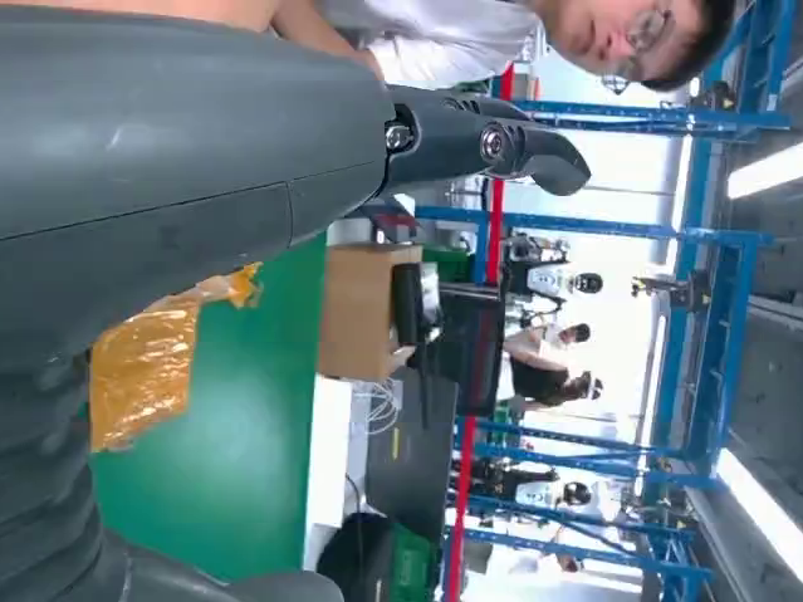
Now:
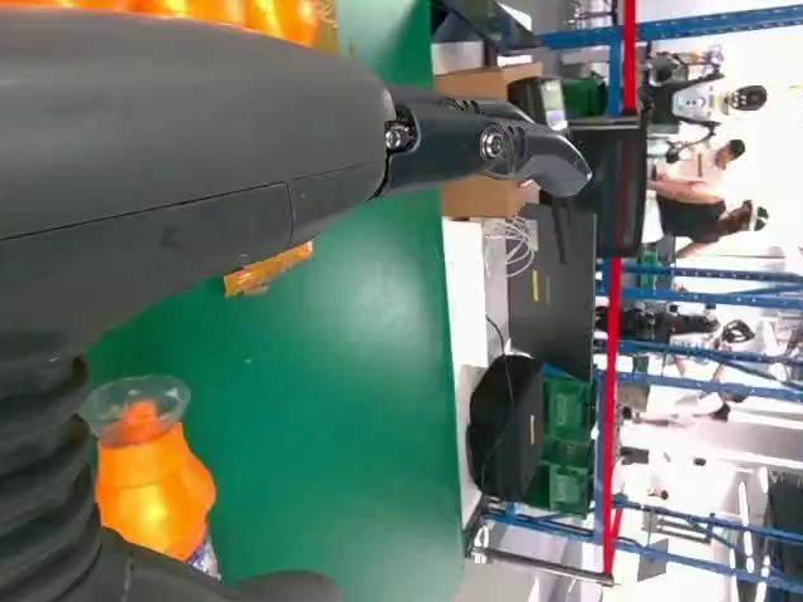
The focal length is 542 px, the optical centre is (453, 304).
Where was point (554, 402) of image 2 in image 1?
[400, 559]
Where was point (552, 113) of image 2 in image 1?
[428, 295]
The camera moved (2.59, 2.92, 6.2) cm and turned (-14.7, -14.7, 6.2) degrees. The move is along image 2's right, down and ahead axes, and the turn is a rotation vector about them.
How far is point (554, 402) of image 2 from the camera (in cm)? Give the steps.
In image 1: (400, 559)
Lens distortion: small
Corrected for the turn = (400, 559) rotated by (14.7, 14.7, -6.2) degrees = (558, 403)
Shift in x = 558 - 554 = 4 px, too small to triangulate
Estimated depth ≈ 296.1 cm
